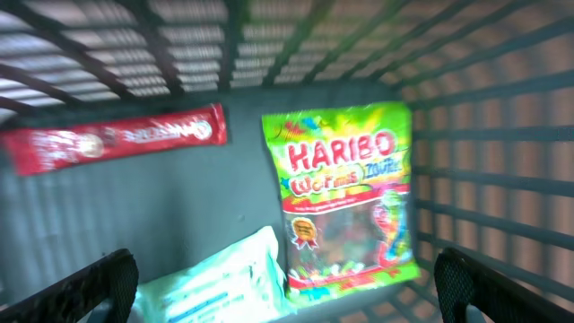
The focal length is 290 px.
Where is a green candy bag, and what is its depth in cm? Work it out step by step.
Location: (345, 197)
Edge pixels: (334, 107), (360, 289)
Apparent span = √((360 - 334)² + (289 - 107)²) = 184 px
Physical span ≈ 17.4 cm
Depth = focal length × physical span / apparent span = 290 × 17.4 / 184 = 27.4 cm
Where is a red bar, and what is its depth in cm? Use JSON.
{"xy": [117, 139], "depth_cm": 22.4}
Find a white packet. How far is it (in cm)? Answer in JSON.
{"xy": [224, 278], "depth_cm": 24.8}
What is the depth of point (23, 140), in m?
0.209
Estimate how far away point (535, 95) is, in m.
0.182
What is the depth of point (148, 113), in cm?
23.1
